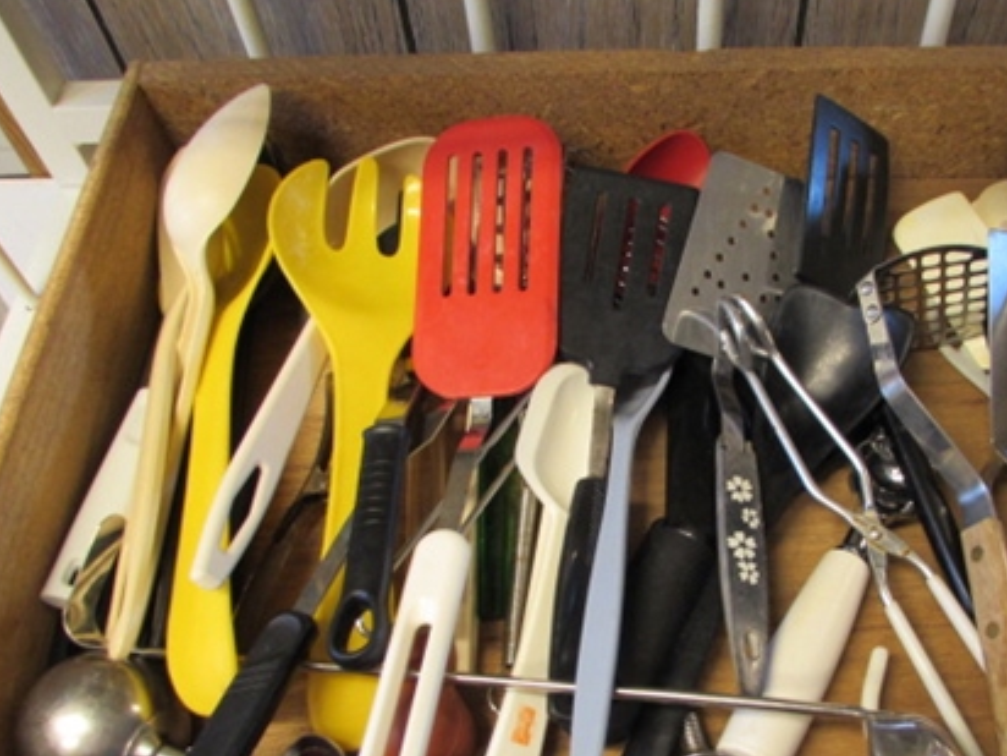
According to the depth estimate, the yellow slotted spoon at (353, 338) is 65.6 centimetres from the camera.
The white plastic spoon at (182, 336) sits 65.1 centimetres from the camera.
